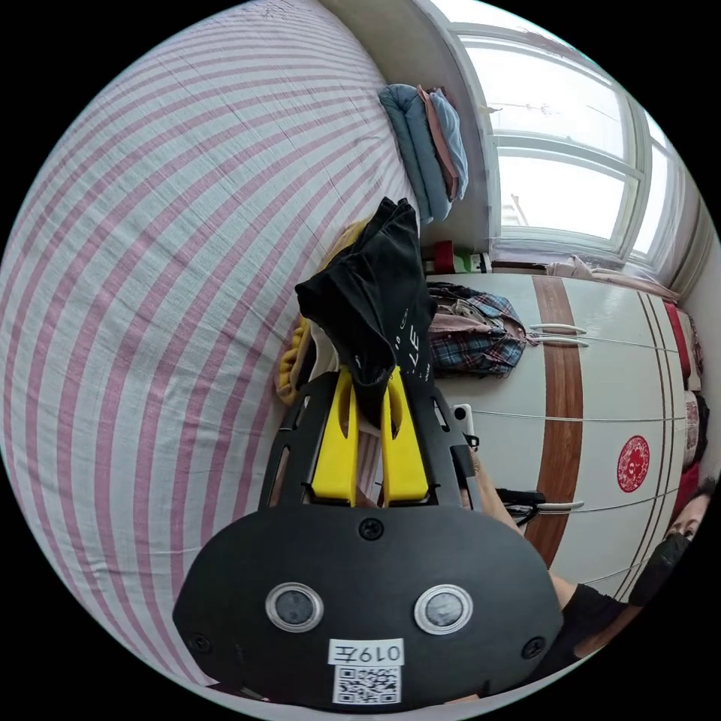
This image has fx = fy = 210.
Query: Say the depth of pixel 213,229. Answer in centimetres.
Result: 14.6 cm
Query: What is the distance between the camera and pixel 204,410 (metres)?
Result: 0.162 m
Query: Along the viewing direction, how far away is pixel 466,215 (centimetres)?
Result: 114.6 cm
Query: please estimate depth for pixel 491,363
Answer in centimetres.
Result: 95.9 cm
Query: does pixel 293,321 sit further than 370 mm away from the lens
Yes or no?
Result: no
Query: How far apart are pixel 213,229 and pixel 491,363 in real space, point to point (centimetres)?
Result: 114.1 cm
